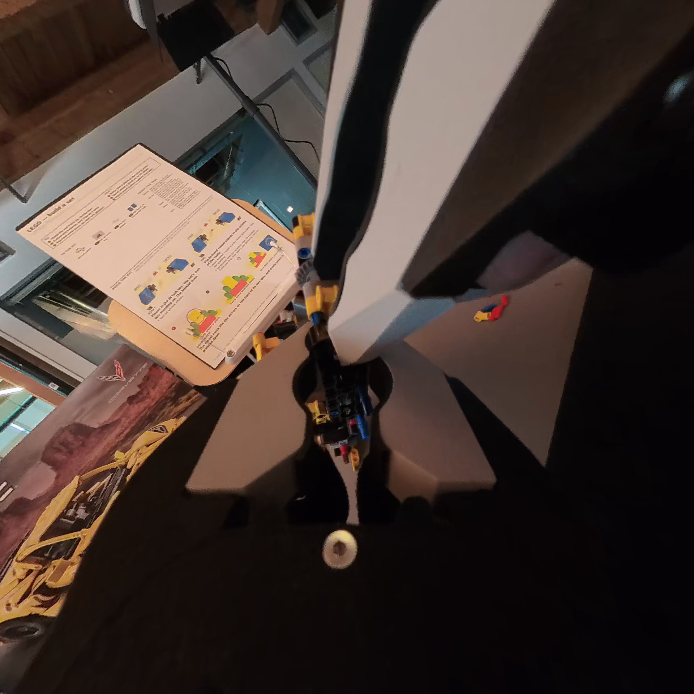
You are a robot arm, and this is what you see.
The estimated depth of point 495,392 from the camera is 23 cm.
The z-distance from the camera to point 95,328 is 335 cm.
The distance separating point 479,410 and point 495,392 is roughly 17 cm.
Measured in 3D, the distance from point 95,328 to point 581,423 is 441 cm.
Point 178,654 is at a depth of 4 cm.
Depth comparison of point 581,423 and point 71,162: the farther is point 71,162.
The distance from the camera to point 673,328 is 15 cm.
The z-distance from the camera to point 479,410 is 8 cm.
